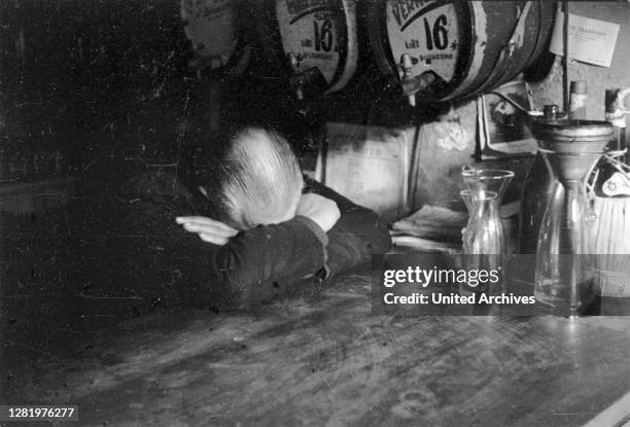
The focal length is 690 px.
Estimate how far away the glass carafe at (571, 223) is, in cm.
155.5
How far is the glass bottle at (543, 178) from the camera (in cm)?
178.0
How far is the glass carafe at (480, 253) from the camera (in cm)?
158.9
